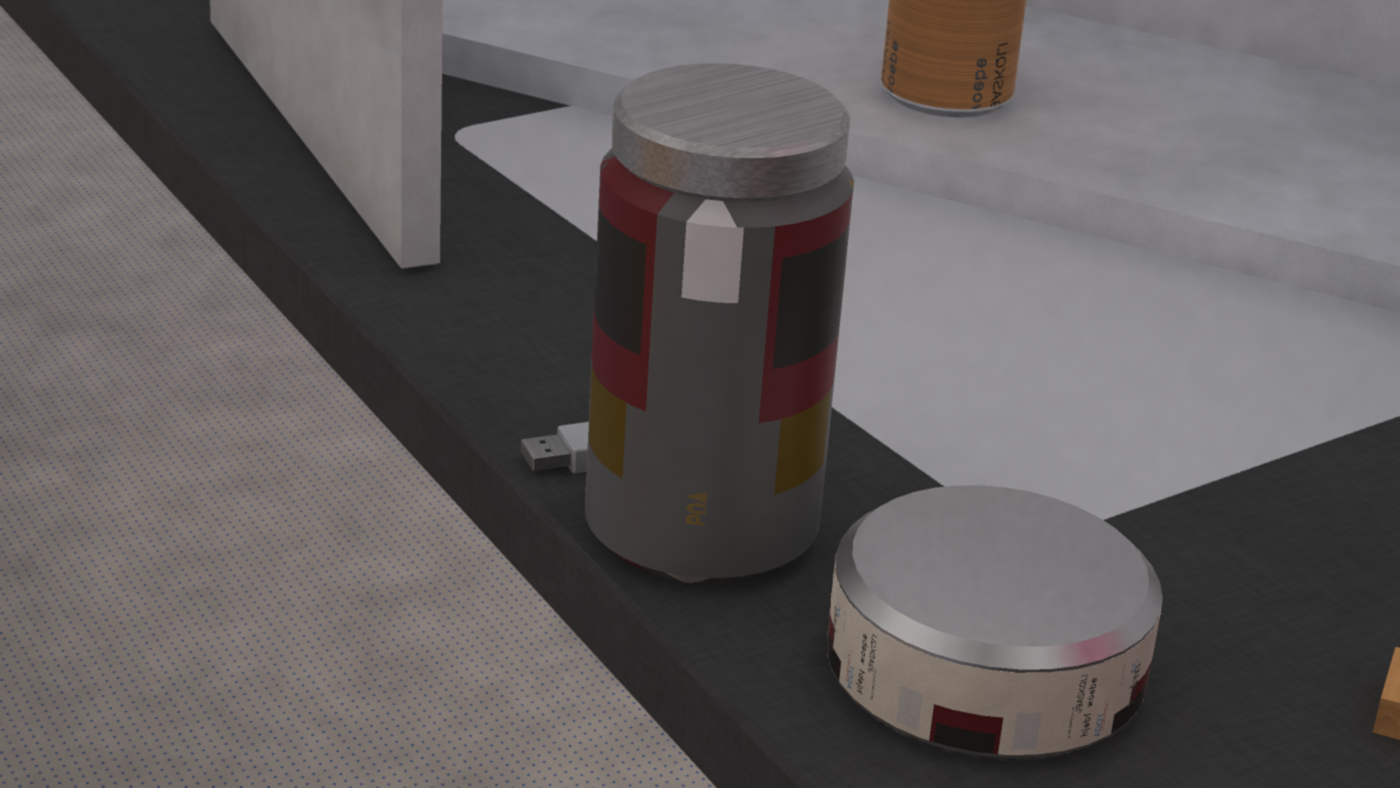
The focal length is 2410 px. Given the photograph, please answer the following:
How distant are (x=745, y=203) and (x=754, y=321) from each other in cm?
3.2

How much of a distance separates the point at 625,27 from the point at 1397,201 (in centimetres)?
32.2

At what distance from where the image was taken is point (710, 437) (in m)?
0.64

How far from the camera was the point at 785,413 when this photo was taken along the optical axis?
645 mm

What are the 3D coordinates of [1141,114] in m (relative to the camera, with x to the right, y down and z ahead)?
(0.175, -0.111, 0.957)

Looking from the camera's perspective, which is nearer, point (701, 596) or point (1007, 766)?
point (1007, 766)

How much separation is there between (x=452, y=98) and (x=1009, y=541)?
1.364 ft

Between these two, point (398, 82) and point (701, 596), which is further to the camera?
point (398, 82)

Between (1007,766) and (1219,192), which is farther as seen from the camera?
(1219,192)

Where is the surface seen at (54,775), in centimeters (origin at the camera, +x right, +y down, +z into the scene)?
(-43.9, 25.9, 163.7)

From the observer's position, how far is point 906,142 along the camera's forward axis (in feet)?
3.01

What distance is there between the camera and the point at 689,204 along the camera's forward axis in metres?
0.61

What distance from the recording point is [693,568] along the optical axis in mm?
662

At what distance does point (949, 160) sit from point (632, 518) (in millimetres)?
296

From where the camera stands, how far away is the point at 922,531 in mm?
636

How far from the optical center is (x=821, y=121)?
62.6 centimetres

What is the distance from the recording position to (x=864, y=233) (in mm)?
883

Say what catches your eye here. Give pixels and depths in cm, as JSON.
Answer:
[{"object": "can", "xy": [992, 622], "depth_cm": 60.0}]
